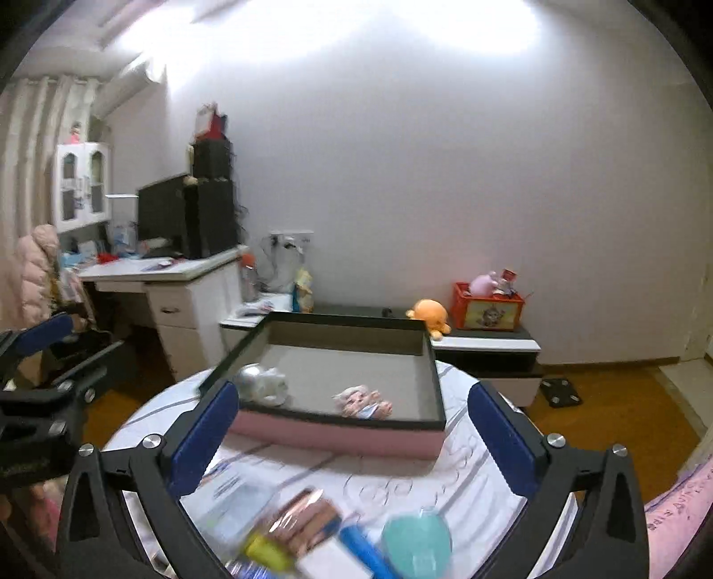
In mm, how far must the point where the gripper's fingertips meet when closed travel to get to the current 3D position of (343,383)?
261

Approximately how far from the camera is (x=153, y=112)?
1.182 m

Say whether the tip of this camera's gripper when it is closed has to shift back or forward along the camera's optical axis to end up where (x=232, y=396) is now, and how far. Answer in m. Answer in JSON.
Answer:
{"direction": "back", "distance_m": 0.027}

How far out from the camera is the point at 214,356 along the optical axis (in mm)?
1142

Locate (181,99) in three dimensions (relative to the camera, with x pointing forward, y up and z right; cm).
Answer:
(113.7, 133.1, -110.1)

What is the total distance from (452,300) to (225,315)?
113.7 centimetres

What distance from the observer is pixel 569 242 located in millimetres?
1120

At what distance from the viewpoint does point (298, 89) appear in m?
1.065

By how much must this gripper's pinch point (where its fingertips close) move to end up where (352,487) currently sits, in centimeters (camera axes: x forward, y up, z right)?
(9.5, -14.0, 0.0)

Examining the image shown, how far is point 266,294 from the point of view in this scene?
1.455 metres

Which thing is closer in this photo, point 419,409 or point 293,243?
point 419,409

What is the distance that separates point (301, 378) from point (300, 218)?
1.104 m

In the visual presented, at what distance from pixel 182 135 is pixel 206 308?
117.1 centimetres

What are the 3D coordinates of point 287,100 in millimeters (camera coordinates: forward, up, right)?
(1096, 1055, -327)

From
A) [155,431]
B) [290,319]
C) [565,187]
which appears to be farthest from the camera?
[565,187]

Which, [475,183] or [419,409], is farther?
[475,183]

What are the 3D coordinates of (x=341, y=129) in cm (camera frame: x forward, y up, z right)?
(112.8, 84.8, -4.6)

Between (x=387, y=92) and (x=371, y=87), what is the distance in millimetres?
83

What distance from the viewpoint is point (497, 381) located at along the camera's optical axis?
1030 millimetres

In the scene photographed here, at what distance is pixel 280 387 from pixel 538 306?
148.2 cm

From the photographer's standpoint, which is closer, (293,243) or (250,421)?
(250,421)

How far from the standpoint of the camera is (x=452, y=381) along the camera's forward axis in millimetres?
376

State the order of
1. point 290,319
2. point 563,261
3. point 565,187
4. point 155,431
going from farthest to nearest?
point 563,261, point 565,187, point 290,319, point 155,431

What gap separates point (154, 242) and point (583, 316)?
110.29 inches

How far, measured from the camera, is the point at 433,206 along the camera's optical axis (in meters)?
1.204

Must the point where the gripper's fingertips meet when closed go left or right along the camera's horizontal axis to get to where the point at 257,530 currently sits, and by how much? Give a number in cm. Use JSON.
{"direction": "left", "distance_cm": 7.4}

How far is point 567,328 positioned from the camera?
128.2cm
